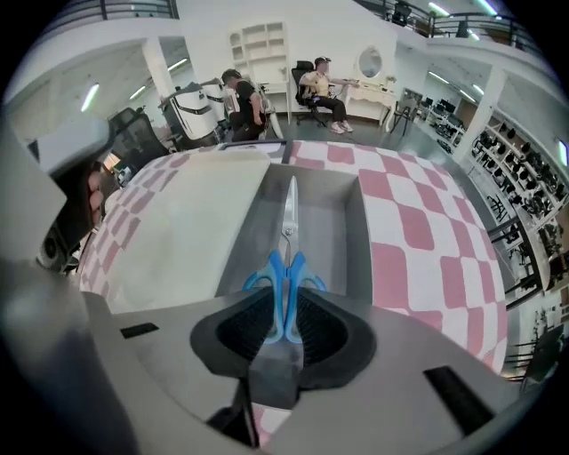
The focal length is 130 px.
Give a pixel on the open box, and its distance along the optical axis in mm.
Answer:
(337, 223), 186 mm

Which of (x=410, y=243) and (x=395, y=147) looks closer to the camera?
(x=410, y=243)

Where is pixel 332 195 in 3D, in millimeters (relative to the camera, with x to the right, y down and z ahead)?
(68, -40, 188)

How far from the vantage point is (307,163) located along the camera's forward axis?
0.272 m

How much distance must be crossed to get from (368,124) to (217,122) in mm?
2857

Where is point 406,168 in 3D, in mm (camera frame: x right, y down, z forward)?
(293, -134, 250)

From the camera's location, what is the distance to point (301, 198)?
0.204 m

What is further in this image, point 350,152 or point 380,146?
point 380,146

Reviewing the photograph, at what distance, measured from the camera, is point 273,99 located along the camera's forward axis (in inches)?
81.63

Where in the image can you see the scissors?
[286, 234]

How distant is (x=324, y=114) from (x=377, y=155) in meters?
2.856

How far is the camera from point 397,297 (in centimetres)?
12.3

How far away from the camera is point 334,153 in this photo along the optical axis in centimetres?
29.0

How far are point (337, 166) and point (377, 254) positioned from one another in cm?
19.1

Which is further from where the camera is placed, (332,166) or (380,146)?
(380,146)

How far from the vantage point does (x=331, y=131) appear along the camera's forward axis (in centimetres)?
185.5

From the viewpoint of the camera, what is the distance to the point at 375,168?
252 mm

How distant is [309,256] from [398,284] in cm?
12.1

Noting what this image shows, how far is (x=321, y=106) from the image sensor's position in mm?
1697
